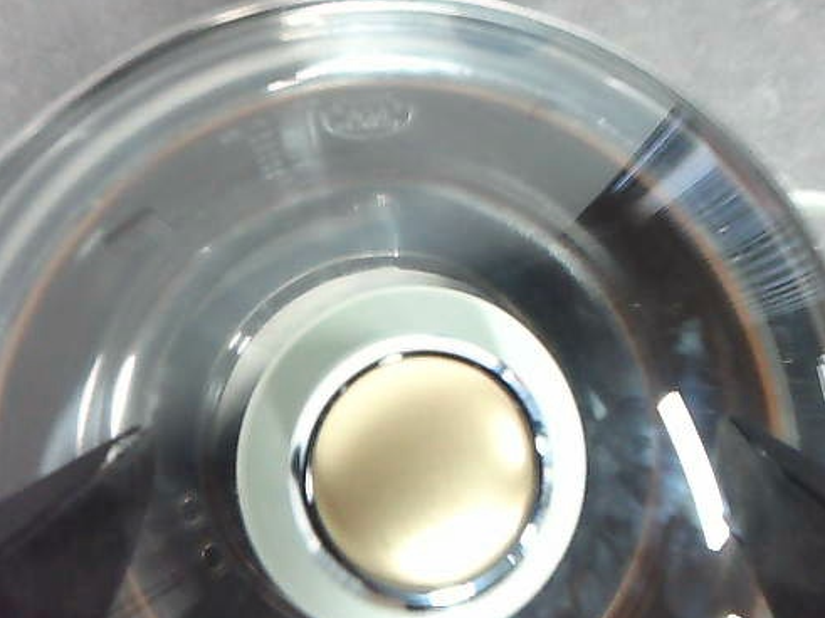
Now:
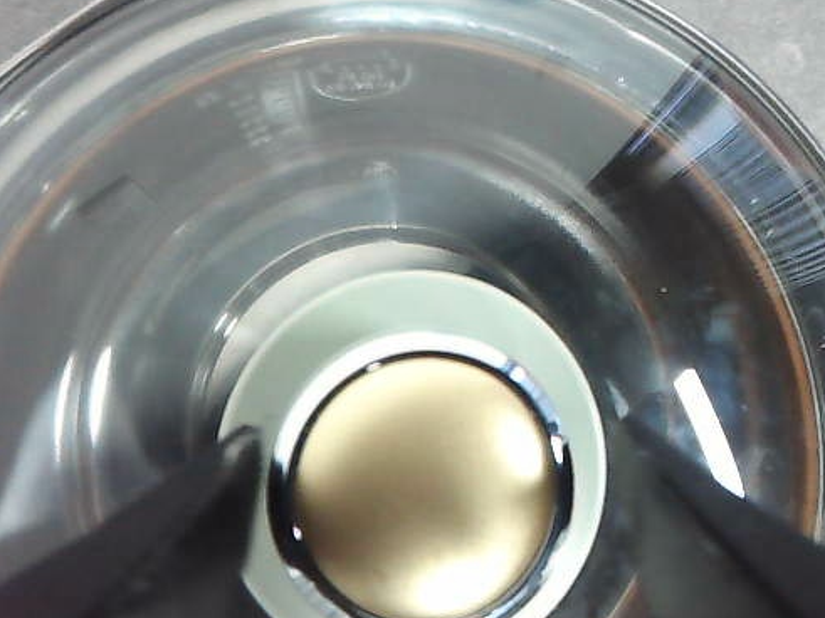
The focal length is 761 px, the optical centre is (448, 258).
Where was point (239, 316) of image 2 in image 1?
[252, 335]
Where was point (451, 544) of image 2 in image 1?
[446, 518]
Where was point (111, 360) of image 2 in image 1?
[138, 373]
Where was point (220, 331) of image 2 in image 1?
[234, 349]
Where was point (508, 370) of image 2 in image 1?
[499, 371]
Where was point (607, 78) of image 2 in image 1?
[592, 122]
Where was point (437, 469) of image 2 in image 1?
[435, 453]
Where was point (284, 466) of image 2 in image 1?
[302, 449]
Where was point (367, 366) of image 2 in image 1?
[375, 365]
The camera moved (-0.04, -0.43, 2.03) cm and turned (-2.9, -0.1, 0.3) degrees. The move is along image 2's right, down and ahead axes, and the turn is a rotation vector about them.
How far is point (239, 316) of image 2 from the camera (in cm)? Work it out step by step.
Match in image 1: (252, 335)
Lens distortion: small
Without the rotation = (252, 335) rotated by (2.9, 0.1, -0.3) degrees = (254, 297)
Parallax in y = 297 - 316 = -19 px
Pixels from centre = 297 - 258 = 39 px
Depth = (focal length · move down - pixels from centre · move ahead) / parallax = (761 · (-0.43) - 39 · 2.03) / (-19) = (-327.23 - 79.17) / (-19) = -406.4 / (-19) = 21.4 cm
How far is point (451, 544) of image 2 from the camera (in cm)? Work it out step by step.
Match in image 1: (446, 518)
Lens distortion: small
Without the rotation = (446, 518) rotated by (2.9, 0.1, -0.3) degrees = (449, 476)
Parallax in y = 476 - 544 = -68 px
Pixels from centre = 476 - 258 = 218 px
Depth = (focal length · move down - pixels from centre · move ahead) / parallax = (761 · (-0.43) - 218 · 2.03) / (-68) = (-327.23 - 442.54) / (-68) = -769.77 / (-68) = 11.3 cm
